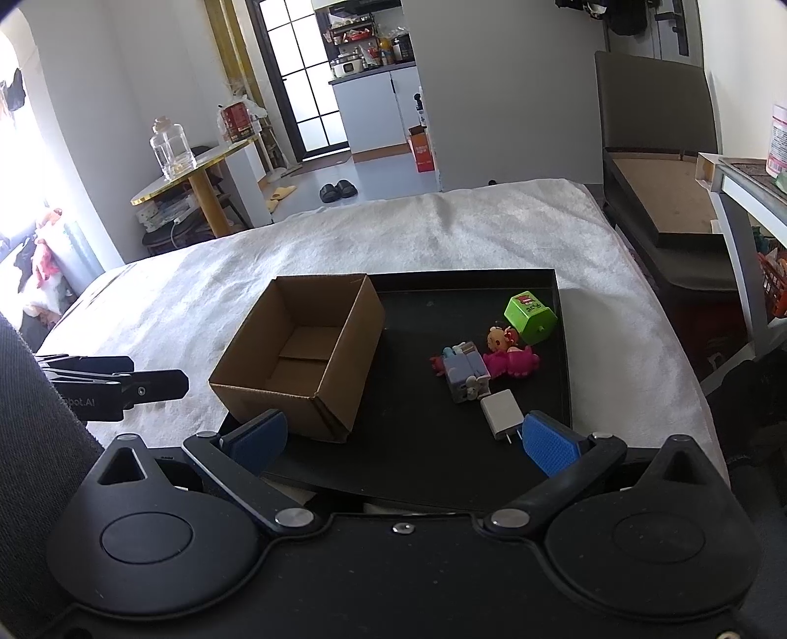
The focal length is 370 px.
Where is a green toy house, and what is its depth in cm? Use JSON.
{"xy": [531, 315], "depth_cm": 41.3}
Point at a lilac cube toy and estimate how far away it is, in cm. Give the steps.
Location: (465, 376)
Endpoints: (446, 378), (485, 365)
Apparent size = √((485 − 446)² + (378 − 365)²) = 41 px
Actual size ≈ 4.4 cm
Distance = focal length × actual size ÷ apparent size = 370 × 4.4 ÷ 41 = 39.7 cm
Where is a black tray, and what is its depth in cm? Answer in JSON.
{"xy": [423, 442], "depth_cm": 37.8}
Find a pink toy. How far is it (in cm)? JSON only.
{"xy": [514, 362], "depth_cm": 39.8}
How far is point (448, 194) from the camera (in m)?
0.846
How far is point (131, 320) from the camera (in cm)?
78.0
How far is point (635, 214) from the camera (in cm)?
62.4
